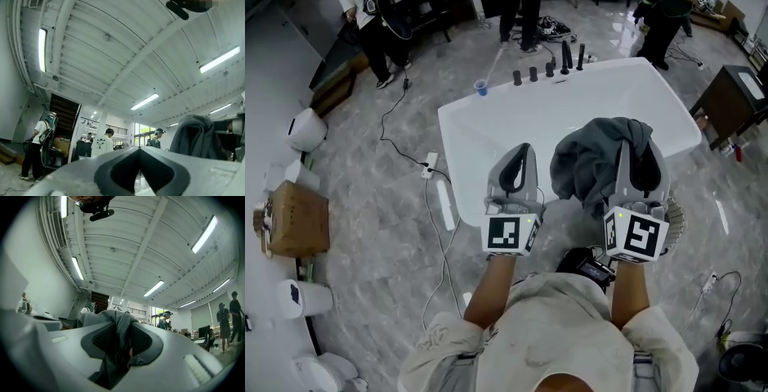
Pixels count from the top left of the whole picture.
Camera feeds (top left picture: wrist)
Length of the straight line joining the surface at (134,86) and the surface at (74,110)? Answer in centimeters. 282.4 centimeters
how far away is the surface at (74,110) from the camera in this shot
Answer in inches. 131.3 inches
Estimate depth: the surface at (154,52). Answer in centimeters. 141.6 centimeters
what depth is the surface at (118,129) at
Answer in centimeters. 490.4 centimeters
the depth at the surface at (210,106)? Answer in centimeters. 216.6 centimeters
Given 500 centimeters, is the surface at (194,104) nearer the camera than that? Yes
